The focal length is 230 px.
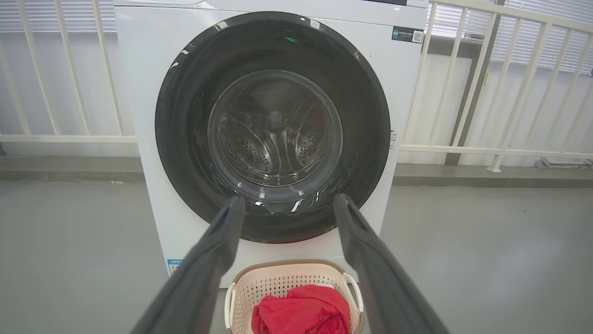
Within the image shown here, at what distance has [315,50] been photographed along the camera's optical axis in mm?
412

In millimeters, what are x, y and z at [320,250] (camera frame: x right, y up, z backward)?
(65, -203, -651)

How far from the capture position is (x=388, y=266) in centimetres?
6.5

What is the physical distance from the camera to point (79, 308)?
2.022 ft

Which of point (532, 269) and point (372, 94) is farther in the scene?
point (532, 269)

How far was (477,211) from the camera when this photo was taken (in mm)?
1249

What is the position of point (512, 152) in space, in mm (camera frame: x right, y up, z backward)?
(1633, 208, -1670)

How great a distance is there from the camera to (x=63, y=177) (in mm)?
1317

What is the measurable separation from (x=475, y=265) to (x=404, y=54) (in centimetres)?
84.9

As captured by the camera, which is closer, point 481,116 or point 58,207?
point 58,207

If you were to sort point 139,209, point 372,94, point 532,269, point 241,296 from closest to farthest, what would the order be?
1. point 372,94
2. point 241,296
3. point 532,269
4. point 139,209

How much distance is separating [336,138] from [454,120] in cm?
158.8

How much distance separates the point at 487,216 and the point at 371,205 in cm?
102.0

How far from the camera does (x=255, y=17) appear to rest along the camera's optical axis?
1.235 ft

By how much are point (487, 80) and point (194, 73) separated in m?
1.966

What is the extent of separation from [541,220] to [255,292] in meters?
1.553

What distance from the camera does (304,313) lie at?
50.9cm

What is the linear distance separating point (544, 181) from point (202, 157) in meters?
2.324

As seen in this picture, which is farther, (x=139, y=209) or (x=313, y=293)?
(x=139, y=209)

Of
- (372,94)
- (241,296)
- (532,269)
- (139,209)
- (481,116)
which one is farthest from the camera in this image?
(481,116)

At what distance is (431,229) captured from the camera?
106.9 cm

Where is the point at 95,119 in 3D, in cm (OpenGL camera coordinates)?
(-122.1, 36.1, -130.3)

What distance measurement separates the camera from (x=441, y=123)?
1.640 meters
